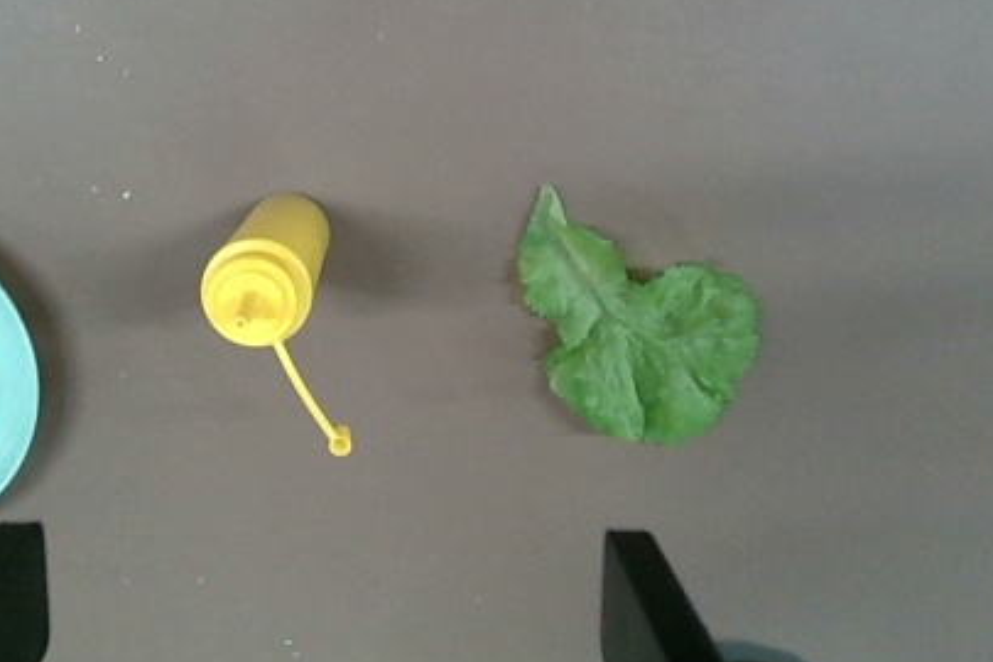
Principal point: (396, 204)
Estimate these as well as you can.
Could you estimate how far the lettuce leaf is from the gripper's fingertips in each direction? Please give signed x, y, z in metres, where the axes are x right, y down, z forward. (0.157, 0.031, 0.385)
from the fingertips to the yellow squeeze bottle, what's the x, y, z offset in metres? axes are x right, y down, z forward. (-0.045, -0.030, 0.231)
